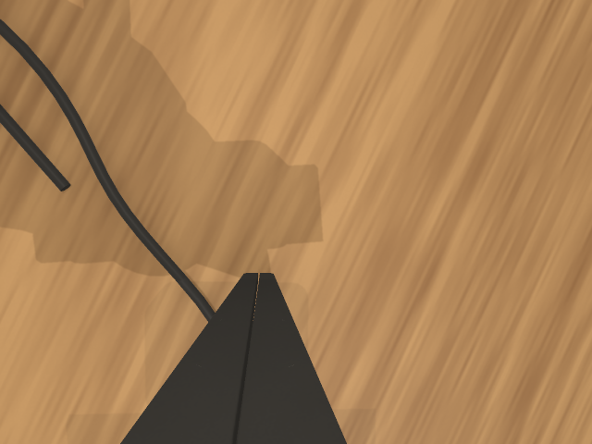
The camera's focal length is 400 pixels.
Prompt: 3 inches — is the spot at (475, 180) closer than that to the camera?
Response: no

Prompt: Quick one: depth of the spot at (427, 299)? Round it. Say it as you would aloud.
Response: six inches

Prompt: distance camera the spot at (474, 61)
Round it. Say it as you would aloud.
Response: six inches

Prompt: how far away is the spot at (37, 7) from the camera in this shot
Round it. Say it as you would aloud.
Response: five inches

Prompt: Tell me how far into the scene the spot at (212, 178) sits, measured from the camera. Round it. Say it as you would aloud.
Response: six inches

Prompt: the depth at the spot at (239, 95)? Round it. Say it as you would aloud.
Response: six inches

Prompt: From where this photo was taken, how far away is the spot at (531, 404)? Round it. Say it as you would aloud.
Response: seven inches

